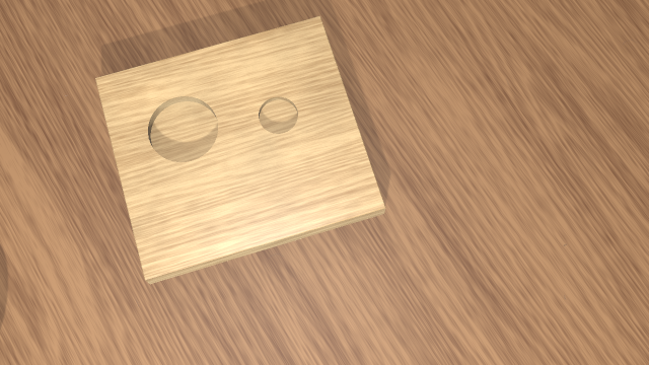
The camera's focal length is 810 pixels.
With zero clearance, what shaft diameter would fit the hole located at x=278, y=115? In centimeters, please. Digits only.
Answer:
2.9
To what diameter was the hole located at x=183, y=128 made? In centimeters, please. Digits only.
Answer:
5.1
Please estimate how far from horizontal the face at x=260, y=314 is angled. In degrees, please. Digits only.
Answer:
0
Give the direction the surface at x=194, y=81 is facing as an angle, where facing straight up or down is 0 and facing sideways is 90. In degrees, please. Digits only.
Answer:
0
